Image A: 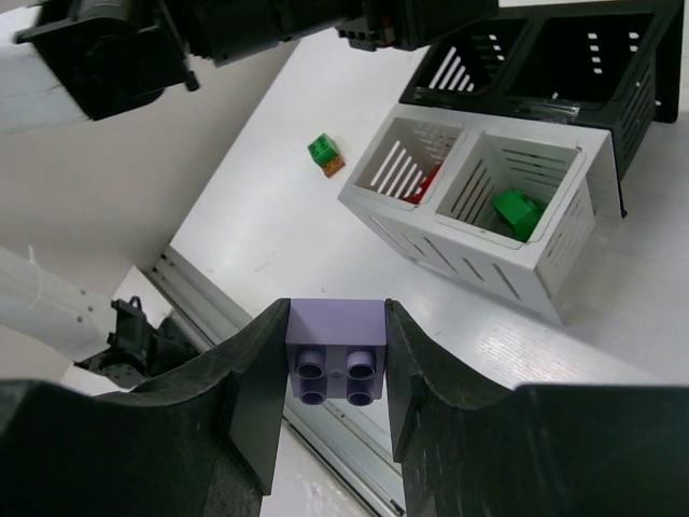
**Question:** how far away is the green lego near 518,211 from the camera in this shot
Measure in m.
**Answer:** 0.342

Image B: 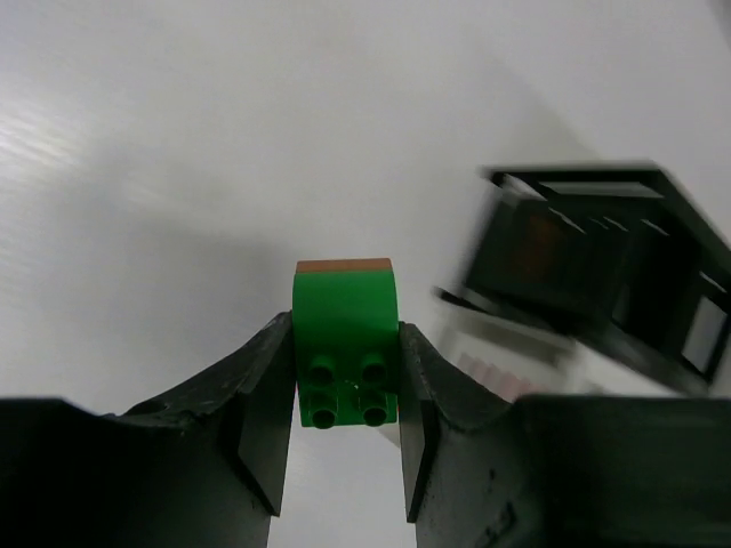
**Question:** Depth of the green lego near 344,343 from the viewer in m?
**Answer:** 0.134

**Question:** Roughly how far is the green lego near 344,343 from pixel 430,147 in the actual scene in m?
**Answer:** 0.203

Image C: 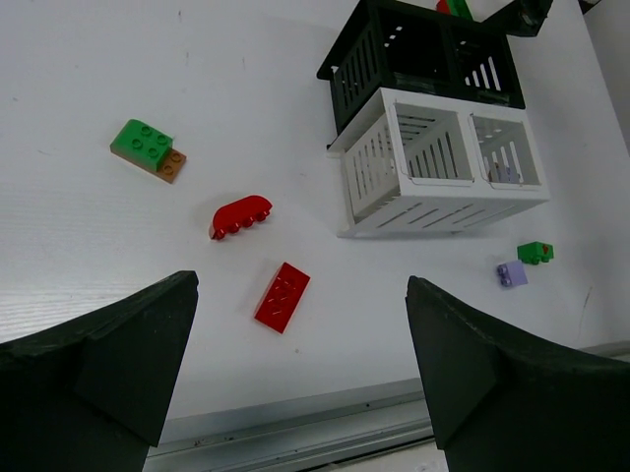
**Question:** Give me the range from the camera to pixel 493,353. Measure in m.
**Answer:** 0.076

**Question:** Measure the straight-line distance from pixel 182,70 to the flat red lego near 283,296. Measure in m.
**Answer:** 0.270

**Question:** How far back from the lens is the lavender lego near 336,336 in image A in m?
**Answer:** 0.129

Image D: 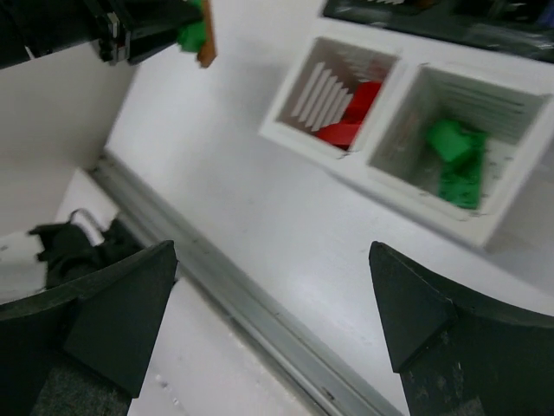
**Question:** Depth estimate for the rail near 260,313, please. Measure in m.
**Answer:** 0.420

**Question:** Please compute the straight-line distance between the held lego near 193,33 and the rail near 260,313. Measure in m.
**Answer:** 0.326

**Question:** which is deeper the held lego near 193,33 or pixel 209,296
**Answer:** pixel 209,296

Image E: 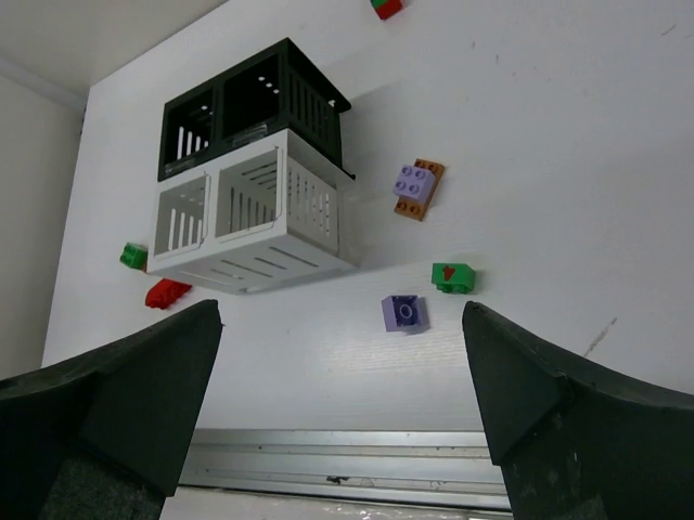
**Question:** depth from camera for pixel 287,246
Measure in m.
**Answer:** 0.390

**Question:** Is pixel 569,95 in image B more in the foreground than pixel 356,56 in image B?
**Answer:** Nope

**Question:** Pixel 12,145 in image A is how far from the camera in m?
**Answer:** 0.619

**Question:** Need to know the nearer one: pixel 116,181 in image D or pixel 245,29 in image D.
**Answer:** pixel 245,29 in image D

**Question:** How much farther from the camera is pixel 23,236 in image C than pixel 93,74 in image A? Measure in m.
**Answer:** 0.084

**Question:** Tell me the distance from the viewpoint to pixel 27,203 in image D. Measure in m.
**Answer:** 0.661

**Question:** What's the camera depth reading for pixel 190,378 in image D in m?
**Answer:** 0.455

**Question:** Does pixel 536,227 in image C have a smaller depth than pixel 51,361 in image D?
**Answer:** Nope

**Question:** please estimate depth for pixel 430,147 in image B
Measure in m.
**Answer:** 0.300

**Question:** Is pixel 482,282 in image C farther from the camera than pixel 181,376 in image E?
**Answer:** Yep

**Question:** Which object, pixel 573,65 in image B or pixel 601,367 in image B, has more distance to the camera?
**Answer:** pixel 573,65 in image B

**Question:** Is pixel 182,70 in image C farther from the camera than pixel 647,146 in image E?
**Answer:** Yep

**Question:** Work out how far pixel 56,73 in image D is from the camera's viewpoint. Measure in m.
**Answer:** 0.597

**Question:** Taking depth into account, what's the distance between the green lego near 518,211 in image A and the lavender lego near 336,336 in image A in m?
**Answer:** 0.262

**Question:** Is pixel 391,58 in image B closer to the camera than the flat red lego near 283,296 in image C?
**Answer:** Yep

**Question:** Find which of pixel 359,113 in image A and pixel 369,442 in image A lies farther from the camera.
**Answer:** pixel 359,113 in image A

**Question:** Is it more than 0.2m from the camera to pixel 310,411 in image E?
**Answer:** Yep

